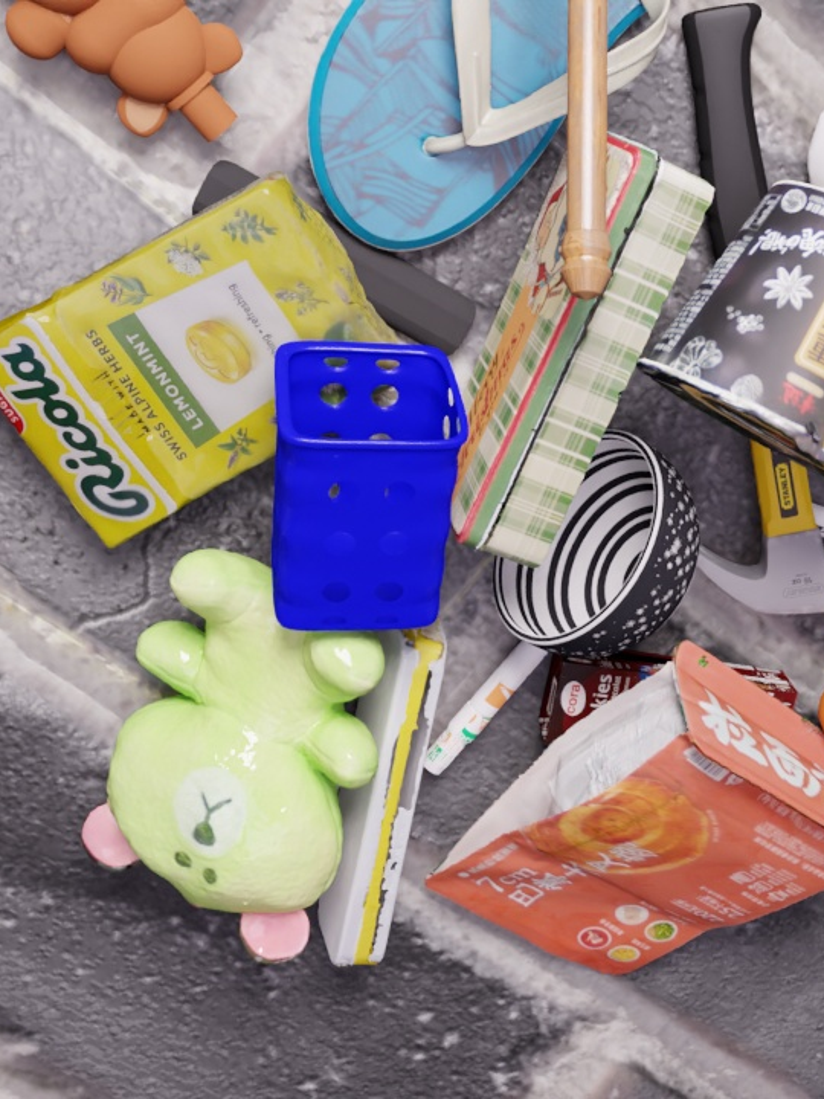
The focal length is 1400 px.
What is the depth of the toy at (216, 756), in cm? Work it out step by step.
Edge pixels: (237, 552), (117, 869)
True size ≈ 18.0 cm
Apparent size = √((237 − 117)² + (869 − 552)²) = 339 px
Depth = focal length × true size / apparent size = 1400 × 18.0 / 339 = 74.3 cm
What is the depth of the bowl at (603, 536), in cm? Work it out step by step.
Edge pixels: (671, 463), (518, 640)
True size ≈ 12.4 cm
Apparent size = √((671 − 518)² + (640 − 463)²) = 234 px
Depth = focal length × true size / apparent size = 1400 × 12.4 / 234 = 74.2 cm
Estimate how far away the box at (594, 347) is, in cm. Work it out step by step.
Edge pixels: (650, 147), (471, 545)
True size ≈ 21.5 cm
Apparent size = √((650 − 471)² + (545 − 147)²) = 436 px
Depth = focal length × true size / apparent size = 1400 × 21.5 / 436 = 69.0 cm
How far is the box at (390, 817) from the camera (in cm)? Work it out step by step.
Edge pixels: (410, 630), (341, 965)
True size ≈ 19.2 cm
Apparent size = √((410 − 341)² + (965 − 630)²) = 342 px
Depth = focal length × true size / apparent size = 1400 × 19.2 / 342 = 78.6 cm
